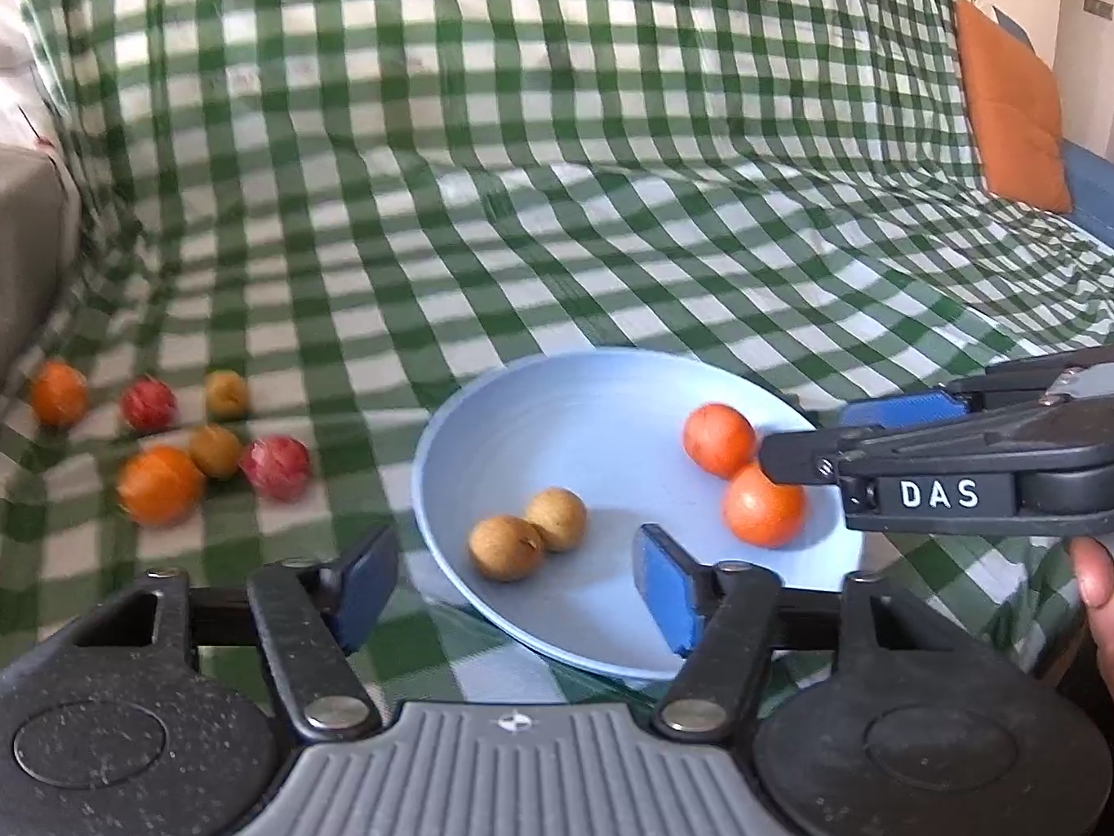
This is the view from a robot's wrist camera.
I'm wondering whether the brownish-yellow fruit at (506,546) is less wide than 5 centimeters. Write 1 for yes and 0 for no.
1

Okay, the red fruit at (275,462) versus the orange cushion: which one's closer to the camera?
The red fruit.

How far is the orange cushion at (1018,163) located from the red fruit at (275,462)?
Approximately 130.4 centimeters.

